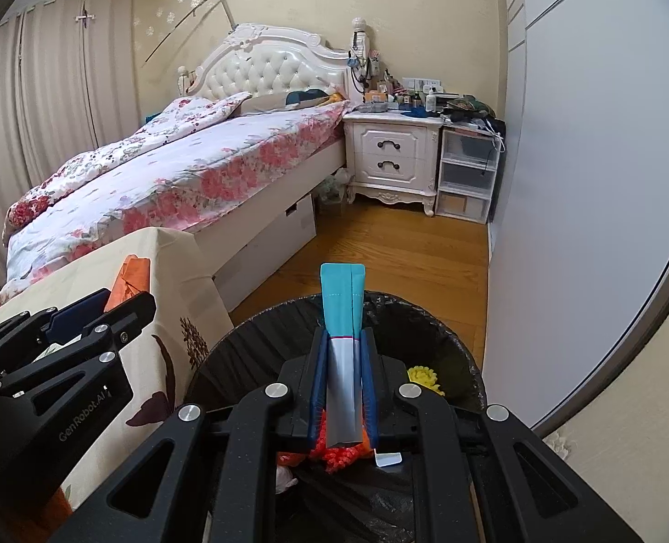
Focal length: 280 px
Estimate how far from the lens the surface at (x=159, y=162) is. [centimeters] 81cm
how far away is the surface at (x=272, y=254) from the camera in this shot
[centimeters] 120cm
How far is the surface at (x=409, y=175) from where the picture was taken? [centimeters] 145cm
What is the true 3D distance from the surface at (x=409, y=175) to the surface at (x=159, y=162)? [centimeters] 123cm
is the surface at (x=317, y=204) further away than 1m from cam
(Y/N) Y
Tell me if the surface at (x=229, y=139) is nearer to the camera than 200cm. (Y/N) Y
